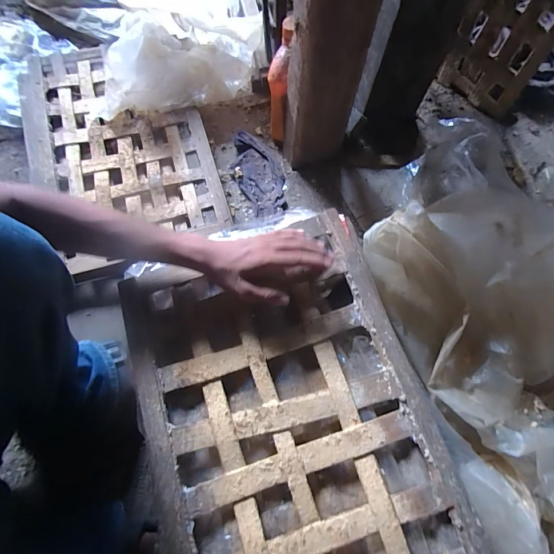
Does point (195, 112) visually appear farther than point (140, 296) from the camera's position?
Yes

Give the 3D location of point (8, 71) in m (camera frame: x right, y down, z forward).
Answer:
(-0.594, -0.455, 0.739)

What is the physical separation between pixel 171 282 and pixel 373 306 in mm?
284

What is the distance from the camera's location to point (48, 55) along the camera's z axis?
0.766 m

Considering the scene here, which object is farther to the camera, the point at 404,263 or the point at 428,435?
the point at 404,263

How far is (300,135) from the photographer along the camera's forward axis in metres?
0.654

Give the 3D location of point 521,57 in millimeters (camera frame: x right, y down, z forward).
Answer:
(468, -419, 638)

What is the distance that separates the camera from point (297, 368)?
0.449 metres

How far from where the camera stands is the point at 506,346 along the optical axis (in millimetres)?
474

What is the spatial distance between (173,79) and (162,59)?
0.039 m

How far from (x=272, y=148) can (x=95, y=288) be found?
463mm

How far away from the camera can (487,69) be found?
69.8 cm

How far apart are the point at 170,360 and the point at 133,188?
0.397 meters

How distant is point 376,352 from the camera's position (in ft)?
1.467

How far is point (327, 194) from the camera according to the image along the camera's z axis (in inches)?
27.26

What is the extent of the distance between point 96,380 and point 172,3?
747mm

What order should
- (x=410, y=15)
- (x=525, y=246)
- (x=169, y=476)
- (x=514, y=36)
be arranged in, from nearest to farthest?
(x=169, y=476), (x=525, y=246), (x=410, y=15), (x=514, y=36)

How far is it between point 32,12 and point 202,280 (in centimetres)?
91.4

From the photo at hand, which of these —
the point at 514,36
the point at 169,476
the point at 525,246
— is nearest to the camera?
the point at 169,476

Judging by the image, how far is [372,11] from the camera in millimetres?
451

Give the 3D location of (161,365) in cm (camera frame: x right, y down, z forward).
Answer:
(-15.2, 11.6, 43.9)

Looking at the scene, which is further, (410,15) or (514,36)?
(514,36)

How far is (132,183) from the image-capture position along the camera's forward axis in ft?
2.210
